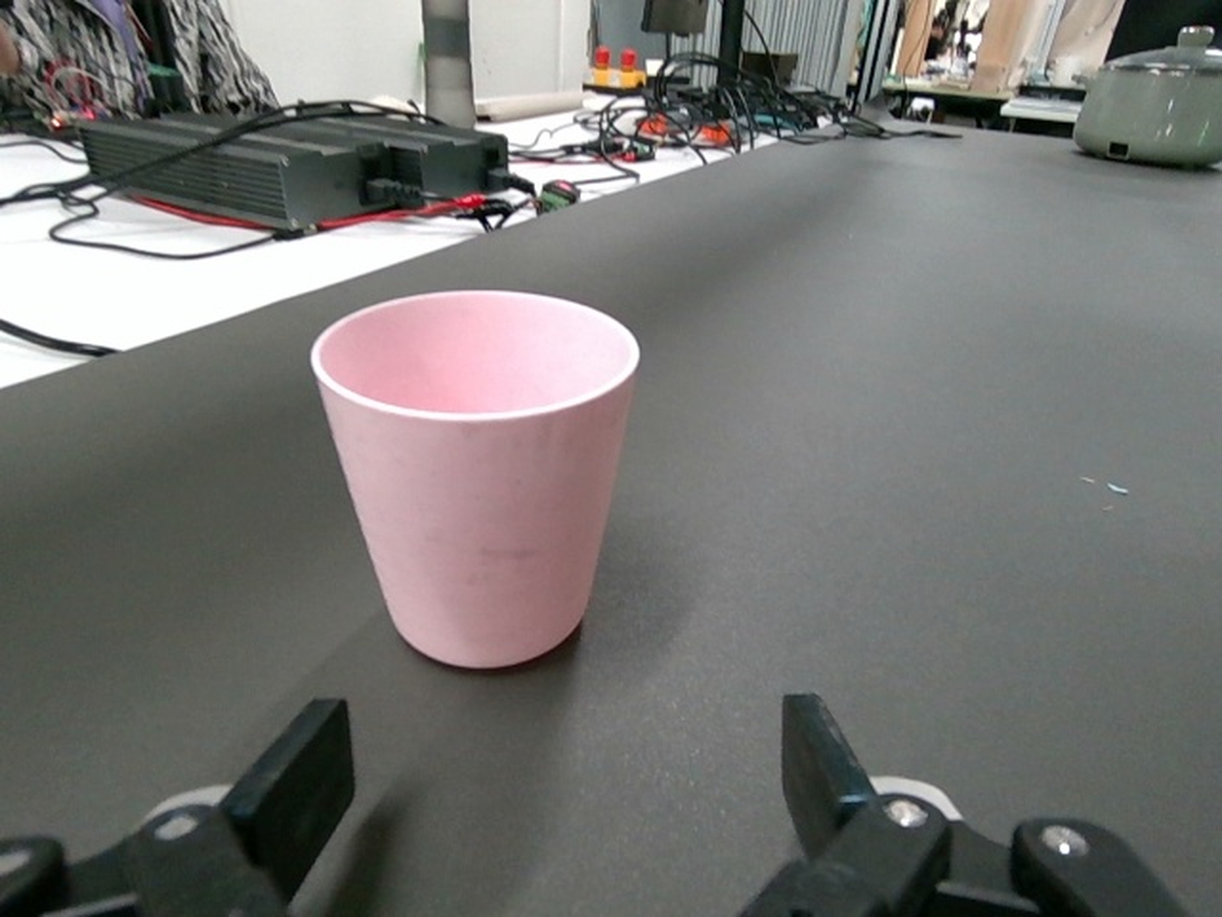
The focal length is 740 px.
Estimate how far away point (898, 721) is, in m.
0.19
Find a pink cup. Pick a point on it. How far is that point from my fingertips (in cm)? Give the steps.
Where the fingertips would meet: pixel (570, 746), depth ≈ 16.4 cm
Pink cup: pixel (506, 514), depth ≈ 16.2 cm
Forward = object depth − fingertip depth = 16.2 − 16.4 = -0.2 cm
Right of the fingertips ≈ -1.4 cm
Down from the fingertips ≈ -5.2 cm
Straight-line distance = √(forward² + right² + down²) = √((-0.2)² + (-1.4)² + (-5.2)²) = 5.4 cm
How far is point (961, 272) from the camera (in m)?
0.57
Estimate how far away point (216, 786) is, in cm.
15.9
